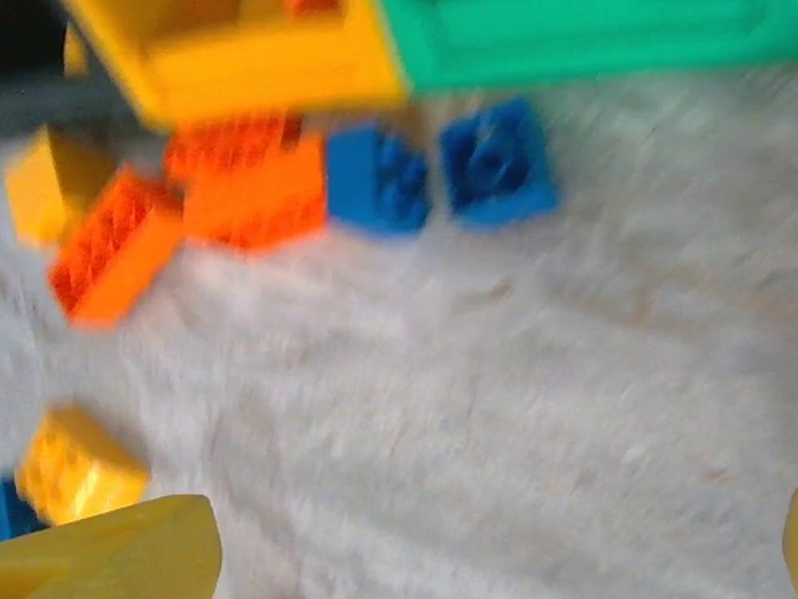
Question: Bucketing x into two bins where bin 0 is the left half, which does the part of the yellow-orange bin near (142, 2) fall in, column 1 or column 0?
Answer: column 0

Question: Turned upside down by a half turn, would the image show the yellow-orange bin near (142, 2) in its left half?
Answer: no

